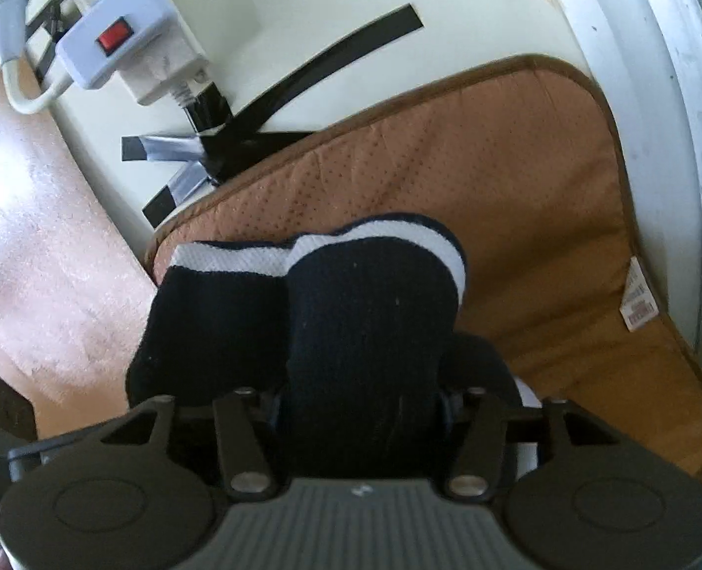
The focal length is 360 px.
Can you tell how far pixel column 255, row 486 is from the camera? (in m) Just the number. 0.055
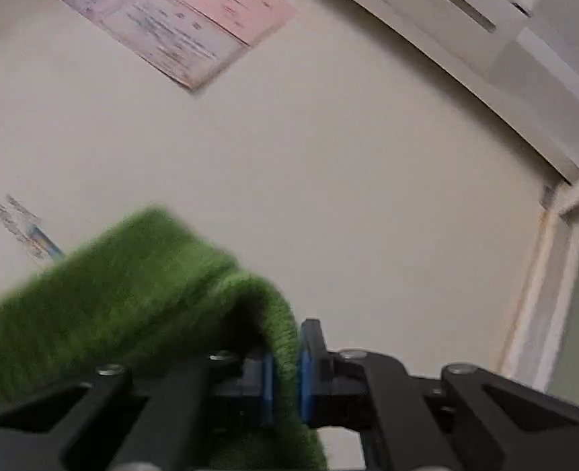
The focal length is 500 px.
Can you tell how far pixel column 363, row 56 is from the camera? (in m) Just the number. 1.109
